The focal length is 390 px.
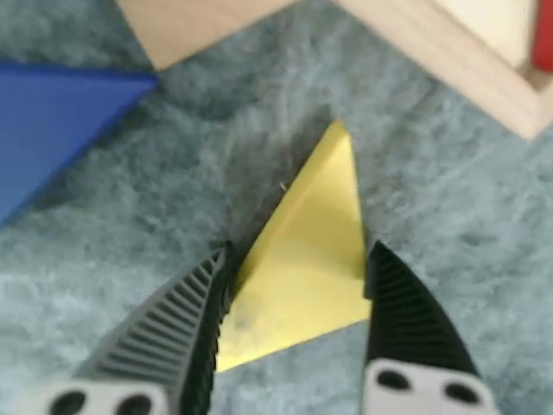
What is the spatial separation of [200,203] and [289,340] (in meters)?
0.060

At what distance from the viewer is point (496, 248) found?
0.133 metres

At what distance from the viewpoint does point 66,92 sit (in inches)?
2.99

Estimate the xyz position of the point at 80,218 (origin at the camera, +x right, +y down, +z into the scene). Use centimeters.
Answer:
(-5.0, 0.2, 10.0)

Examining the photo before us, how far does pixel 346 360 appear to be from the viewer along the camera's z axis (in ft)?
0.501

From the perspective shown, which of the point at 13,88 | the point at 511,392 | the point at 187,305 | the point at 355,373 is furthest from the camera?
the point at 511,392

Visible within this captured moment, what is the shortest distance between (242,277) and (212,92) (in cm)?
5.5

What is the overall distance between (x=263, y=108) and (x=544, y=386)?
0.667 ft

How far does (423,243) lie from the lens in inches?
4.95

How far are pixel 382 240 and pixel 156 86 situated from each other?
7.9cm

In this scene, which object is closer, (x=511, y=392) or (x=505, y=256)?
(x=505, y=256)

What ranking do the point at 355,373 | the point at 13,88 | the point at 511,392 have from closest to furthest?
the point at 13,88 → the point at 355,373 → the point at 511,392

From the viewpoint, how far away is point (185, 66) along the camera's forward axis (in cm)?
8.5

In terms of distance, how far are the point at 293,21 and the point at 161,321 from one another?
0.073 m

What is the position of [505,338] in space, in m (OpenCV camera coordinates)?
(0.096, 0.054, 0.163)

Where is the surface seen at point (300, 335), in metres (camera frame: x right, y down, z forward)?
(0.008, 0.043, 0.132)

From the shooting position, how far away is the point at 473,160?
11.1 centimetres

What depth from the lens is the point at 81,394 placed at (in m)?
0.071

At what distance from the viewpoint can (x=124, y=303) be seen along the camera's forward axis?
0.118 metres

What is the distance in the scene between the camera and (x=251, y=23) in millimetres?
83

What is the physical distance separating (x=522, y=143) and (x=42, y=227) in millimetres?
132

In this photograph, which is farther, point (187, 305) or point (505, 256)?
point (505, 256)

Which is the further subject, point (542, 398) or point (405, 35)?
point (542, 398)
